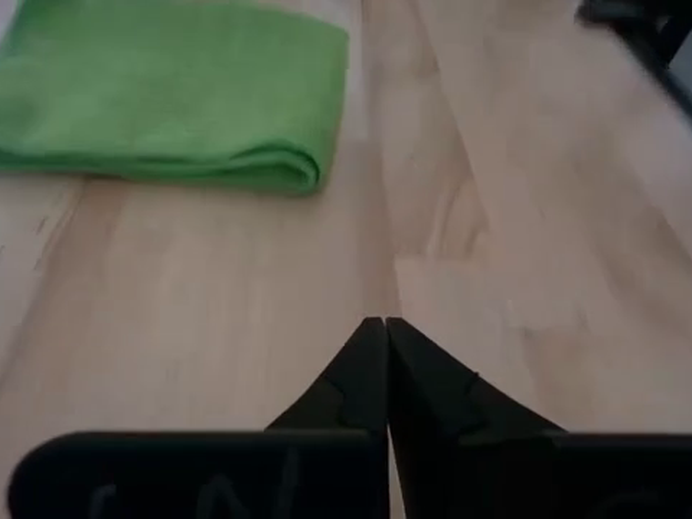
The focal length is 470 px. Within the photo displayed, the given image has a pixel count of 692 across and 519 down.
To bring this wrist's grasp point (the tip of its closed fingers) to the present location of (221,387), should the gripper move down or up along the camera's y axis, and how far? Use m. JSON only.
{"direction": "down", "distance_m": 0.023}

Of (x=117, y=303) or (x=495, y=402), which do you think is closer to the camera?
(x=495, y=402)

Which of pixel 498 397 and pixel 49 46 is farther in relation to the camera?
pixel 49 46

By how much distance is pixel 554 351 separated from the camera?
0.175 meters

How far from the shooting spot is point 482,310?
0.605 feet

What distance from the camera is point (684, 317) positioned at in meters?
0.189

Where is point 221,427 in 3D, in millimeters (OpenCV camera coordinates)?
(-40, 54, 148)

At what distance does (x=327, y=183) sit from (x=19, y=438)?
0.508 ft

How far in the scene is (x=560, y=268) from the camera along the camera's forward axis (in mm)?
202

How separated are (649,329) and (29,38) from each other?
0.364 m

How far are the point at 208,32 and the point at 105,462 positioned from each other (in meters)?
0.329

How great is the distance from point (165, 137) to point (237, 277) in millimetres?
100

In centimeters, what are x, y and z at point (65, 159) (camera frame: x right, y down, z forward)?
(-13.1, -4.7, 21.7)

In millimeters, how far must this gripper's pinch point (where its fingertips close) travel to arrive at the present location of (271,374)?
66

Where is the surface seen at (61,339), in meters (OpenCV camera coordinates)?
(-0.101, 0.028, 0.164)

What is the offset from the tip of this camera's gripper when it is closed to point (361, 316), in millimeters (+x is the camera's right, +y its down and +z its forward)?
(-5, 2, 70)

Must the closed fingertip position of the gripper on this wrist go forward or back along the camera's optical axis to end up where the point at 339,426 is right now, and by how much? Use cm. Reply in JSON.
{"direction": "back", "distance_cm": 5.0}

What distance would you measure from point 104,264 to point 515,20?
1.140 feet

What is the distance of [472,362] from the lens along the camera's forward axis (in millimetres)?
169

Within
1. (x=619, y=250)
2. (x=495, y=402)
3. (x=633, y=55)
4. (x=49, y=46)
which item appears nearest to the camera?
(x=495, y=402)

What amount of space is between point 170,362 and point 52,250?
2.98 inches

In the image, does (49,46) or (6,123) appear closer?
(6,123)

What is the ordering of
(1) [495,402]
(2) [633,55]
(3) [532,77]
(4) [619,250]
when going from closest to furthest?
(1) [495,402]
(4) [619,250]
(3) [532,77]
(2) [633,55]

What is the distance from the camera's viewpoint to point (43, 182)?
0.699 feet

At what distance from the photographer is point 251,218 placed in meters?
0.208

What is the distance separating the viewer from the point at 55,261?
0.185 metres

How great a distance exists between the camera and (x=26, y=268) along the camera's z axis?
0.596 feet
